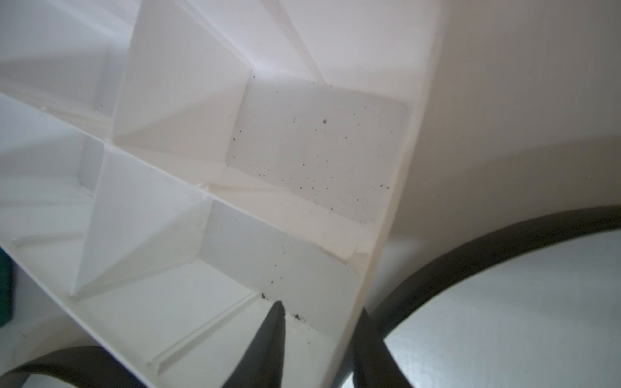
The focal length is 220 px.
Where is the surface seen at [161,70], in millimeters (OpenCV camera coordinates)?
(-89, -67, 128)

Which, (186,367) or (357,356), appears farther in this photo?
(186,367)

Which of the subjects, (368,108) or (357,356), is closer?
(357,356)

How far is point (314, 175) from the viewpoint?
6.14 inches

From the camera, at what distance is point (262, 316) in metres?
0.163

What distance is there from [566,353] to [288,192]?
0.175 metres

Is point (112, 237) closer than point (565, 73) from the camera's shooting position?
No

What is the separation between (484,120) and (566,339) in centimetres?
11.6

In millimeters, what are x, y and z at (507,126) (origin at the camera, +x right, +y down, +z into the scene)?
(111, -35, 124)

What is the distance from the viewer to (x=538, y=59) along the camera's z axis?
120mm

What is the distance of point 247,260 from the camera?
17.9 cm

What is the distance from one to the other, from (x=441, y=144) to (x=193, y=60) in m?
0.164

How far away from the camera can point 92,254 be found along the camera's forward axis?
136mm

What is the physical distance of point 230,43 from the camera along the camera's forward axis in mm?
153

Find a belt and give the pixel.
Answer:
(504, 242)

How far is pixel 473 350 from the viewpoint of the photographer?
125 millimetres

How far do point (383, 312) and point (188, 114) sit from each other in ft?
0.596

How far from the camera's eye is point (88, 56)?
215 mm
